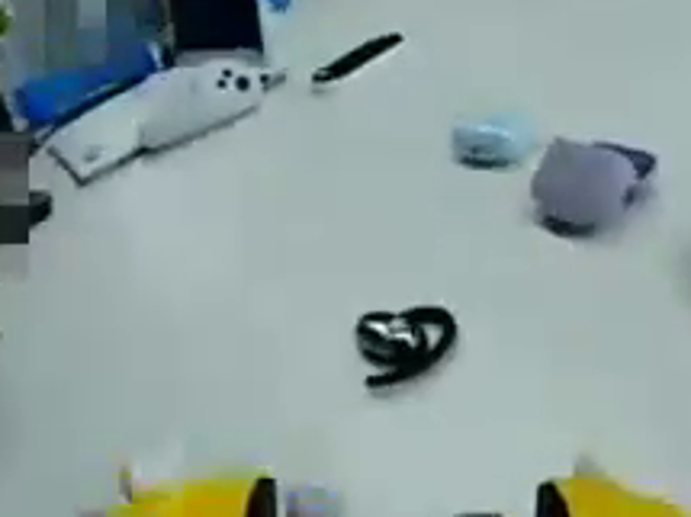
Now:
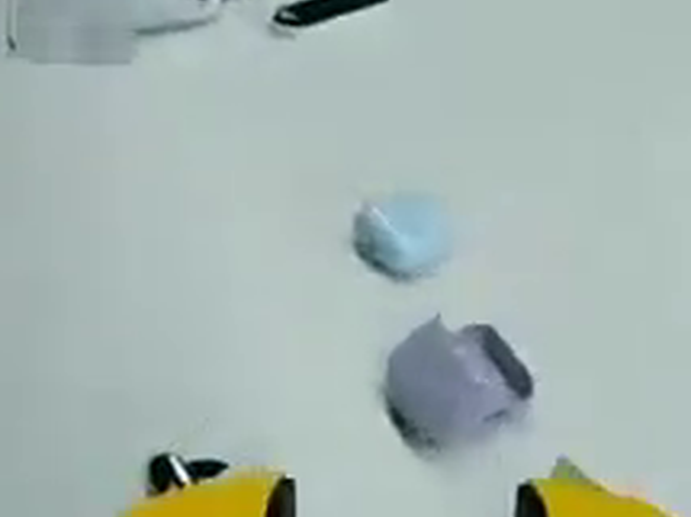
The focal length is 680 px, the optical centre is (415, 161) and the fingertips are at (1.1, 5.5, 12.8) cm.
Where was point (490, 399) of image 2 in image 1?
[621, 181]
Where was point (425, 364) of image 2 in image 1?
[570, 171]
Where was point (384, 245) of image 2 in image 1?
[490, 146]
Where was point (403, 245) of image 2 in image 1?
[508, 138]
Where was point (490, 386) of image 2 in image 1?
[619, 172]
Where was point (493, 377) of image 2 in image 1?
[621, 164]
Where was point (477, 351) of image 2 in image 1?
[606, 150]
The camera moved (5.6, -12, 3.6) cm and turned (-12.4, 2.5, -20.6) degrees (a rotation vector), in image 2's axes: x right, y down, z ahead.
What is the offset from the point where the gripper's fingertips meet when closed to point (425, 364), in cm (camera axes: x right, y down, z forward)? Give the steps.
In image 1: (570, 171)
Lens distortion: small
With the camera's turn undone = (570, 171) rotated by (12.4, -2.5, 20.6) degrees = (554, 75)
Parallax in y = 75 − 364 = -289 px
Pixels from centre = 75 − 161 = -86 px
Depth = (focal length × move down − pixels from centre × move ahead) ÷ parallax = (680 × (-12) − (-86) × 3.6) ÷ (-289) = (-8160 − (-309.6)) ÷ (-289) = -7850.4 ÷ (-289) = 27.2 cm
Right of the camera ≈ 0.4 cm
Down from the camera ≈ 8.4 cm
Offset = (right, down, depth) − fingertips = (0.4, 8.4, 27.2) − (1.1, 5.5, 12.8) = (-0.7, 2.9, 14.4) cm
Would closing now pinch that exact spot? no
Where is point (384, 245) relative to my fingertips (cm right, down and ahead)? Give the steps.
In image 1: (490, 146)
Lens distortion: small
With the camera's turn undone = (490, 146) rotated by (12.4, -2.5, 20.6) degrees = (489, 22)
Parallax in y = 22 − 245 = -223 px
Pixels from centre = 22 − 161 = -139 px
Depth = (focal length × move down − pixels from centre × move ahead) ÷ parallax = (680 × (-12) − (-139) × 3.6) ÷ (-223) = (-8160 − (-500.4)) ÷ (-223) = -7659.6 ÷ (-223) = 34.3 cm
Right of the camera = (x − centre x) × depth ÷ focal length = (384 − 415) × 34.3 ÷ 680 = -1.6 cm
Down from the camera = (y − centre y) × depth ÷ focal length = (245 − 161) × 34.3 ÷ 680 = 4.2 cm
Offset = (right, down, depth) − fingertips = (-1.6, 4.2, 34.3) − (1.1, 5.5, 12.8) = (-2.7, -1.3, 21.5) cm
Would closing now pinch that exact spot? no
